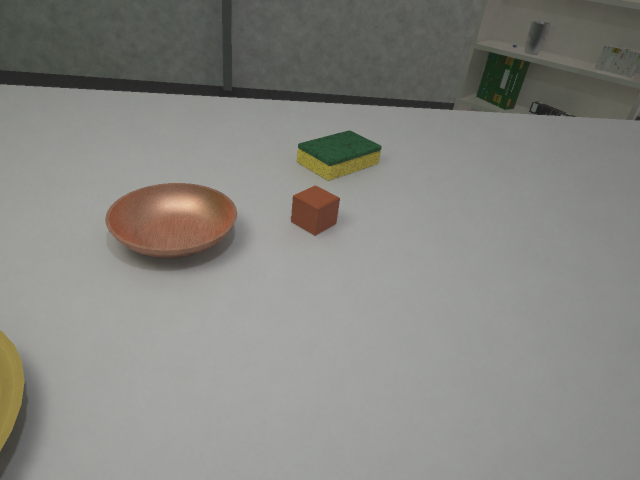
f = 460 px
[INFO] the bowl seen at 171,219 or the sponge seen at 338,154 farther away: the sponge
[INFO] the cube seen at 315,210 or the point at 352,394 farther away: the cube seen at 315,210
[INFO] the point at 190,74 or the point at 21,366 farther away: the point at 190,74
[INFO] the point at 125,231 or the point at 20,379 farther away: the point at 125,231
